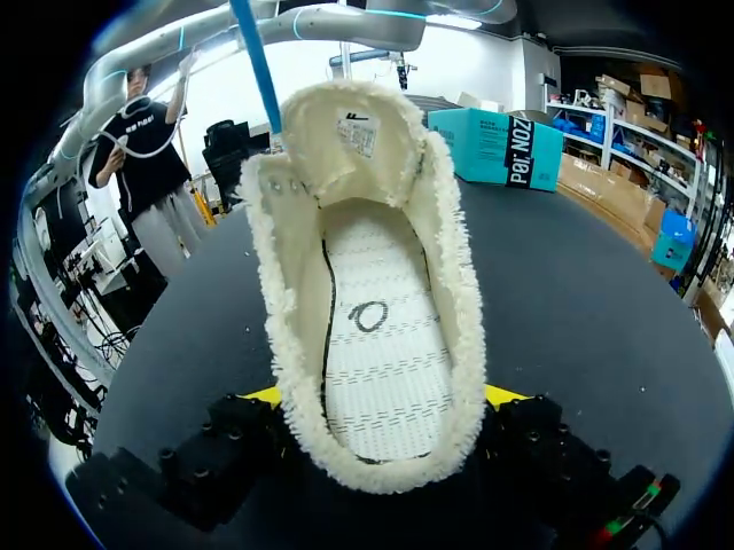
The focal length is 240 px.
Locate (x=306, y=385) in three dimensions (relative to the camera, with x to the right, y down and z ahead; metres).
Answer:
(-0.023, 0.029, 0.068)

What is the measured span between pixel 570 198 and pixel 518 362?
494 mm

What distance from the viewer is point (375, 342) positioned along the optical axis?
109 millimetres

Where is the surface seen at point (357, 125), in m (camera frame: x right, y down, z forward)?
(-0.014, -0.091, 0.108)

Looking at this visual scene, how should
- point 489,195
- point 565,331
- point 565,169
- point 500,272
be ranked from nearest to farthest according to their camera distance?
point 565,331, point 500,272, point 489,195, point 565,169

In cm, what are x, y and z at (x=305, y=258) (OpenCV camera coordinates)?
(-3.9, -1.7, 11.7)

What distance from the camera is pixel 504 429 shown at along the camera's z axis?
6.1 centimetres

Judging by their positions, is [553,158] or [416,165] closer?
[416,165]

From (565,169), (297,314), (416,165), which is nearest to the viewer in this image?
(297,314)

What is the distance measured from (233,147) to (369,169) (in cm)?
213.1

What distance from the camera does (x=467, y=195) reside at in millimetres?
338

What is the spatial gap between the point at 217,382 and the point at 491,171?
489 millimetres

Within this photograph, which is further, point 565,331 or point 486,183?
point 486,183

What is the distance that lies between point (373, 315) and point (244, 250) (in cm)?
20.3

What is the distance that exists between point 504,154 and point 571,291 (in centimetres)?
32.2

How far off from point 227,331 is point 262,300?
3.7cm

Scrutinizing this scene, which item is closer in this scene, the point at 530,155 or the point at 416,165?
the point at 416,165

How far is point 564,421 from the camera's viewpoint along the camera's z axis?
8.6 centimetres

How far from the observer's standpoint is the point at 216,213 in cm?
272.8

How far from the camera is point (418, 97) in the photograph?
7.256 feet

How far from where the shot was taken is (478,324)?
73mm

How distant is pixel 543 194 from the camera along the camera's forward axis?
380mm

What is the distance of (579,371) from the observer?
106 mm
